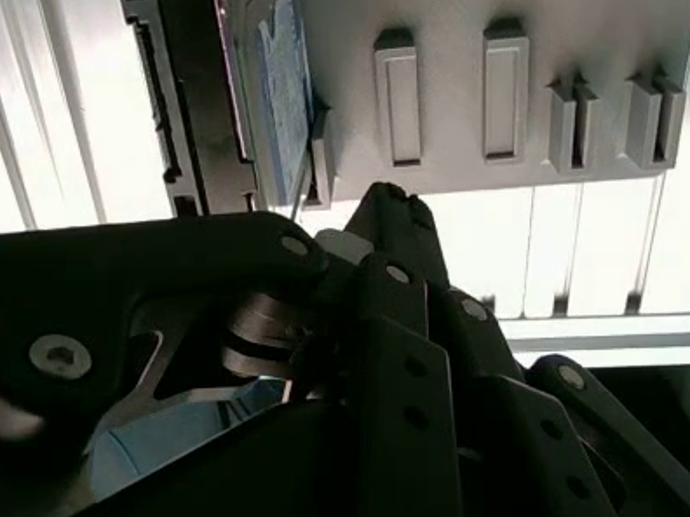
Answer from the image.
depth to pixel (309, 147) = 11 inches.
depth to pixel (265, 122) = 8 inches.
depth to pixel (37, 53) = 12 inches.
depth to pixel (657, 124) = 12 inches.
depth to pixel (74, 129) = 13 inches.
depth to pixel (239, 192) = 7 inches.
